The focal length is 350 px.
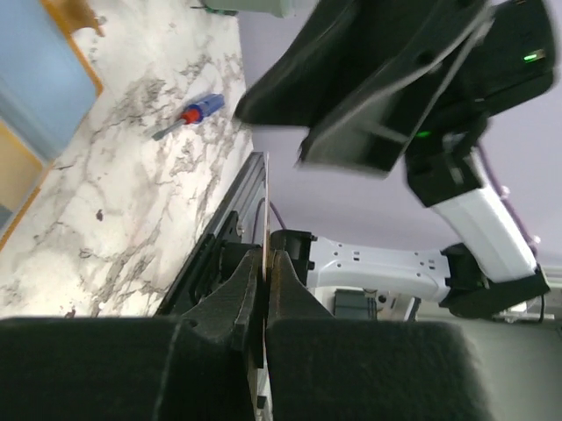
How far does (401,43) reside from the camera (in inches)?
7.22

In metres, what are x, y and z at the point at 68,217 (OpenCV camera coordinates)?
(-0.158, 0.002, 0.249)

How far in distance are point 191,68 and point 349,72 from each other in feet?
0.969

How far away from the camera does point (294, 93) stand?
0.578ft

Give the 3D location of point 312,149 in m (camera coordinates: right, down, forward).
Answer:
(0.012, -0.027, 0.141)

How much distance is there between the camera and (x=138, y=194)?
33.3 centimetres

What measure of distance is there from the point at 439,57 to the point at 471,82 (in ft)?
0.318

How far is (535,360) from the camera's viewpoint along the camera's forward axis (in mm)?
2645

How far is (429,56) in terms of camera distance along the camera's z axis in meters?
0.162

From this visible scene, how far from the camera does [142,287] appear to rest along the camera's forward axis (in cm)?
34.8

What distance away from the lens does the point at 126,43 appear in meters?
0.304

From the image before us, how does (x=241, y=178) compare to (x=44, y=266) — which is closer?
(x=44, y=266)

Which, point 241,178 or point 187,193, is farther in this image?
point 241,178

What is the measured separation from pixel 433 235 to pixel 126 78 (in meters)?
0.719

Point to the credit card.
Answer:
[265, 202]

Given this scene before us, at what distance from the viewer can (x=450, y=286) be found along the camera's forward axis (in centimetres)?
45.5

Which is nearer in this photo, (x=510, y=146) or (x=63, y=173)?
(x=63, y=173)

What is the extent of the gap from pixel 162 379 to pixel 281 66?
0.159 meters
